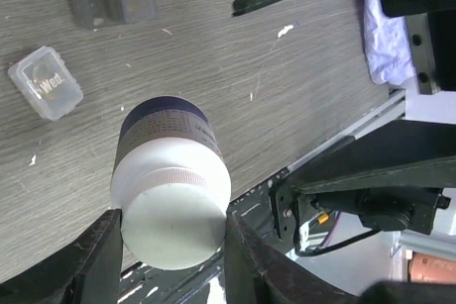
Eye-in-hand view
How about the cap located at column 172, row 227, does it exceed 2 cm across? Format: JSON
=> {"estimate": true}
